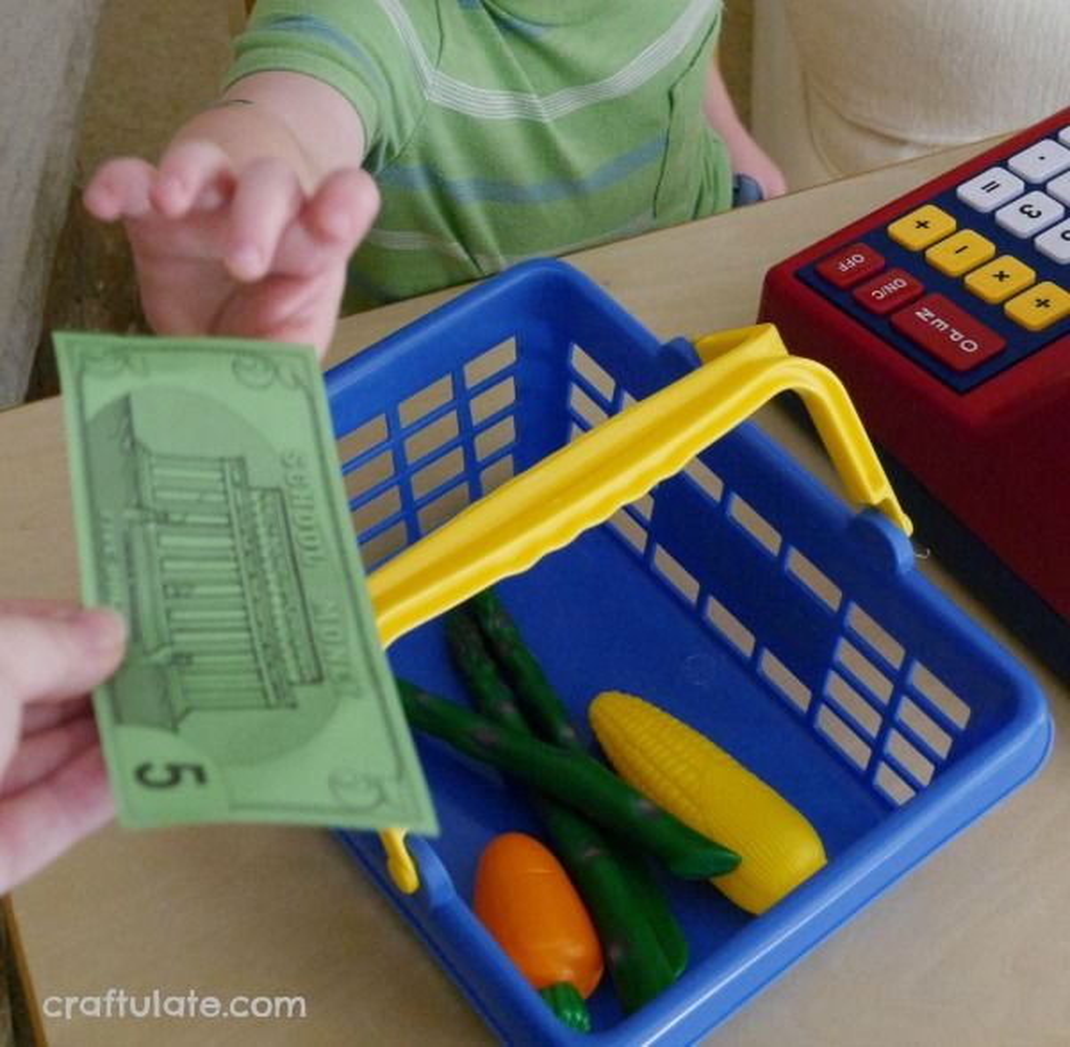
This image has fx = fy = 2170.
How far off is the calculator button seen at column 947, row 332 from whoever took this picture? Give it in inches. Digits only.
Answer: 29.2
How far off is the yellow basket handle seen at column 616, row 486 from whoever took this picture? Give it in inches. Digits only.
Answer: 23.8
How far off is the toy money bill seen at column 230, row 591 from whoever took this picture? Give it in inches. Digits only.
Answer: 21.7
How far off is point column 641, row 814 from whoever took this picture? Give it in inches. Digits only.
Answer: 25.7
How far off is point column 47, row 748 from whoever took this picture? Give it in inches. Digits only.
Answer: 22.6
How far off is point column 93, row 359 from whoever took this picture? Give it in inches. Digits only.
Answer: 22.8
